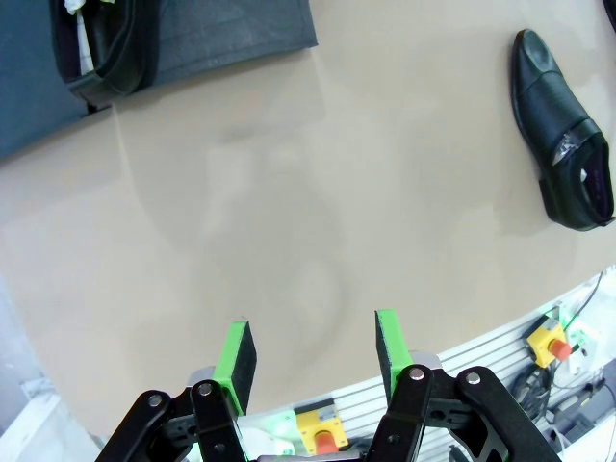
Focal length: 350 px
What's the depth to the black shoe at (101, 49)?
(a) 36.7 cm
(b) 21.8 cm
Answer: (b) 21.8 cm
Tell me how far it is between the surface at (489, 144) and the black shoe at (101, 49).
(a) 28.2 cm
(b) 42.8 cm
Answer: (b) 42.8 cm
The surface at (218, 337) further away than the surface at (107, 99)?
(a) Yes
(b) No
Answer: (a) Yes
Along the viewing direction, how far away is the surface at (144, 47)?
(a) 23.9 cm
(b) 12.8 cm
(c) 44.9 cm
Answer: (a) 23.9 cm
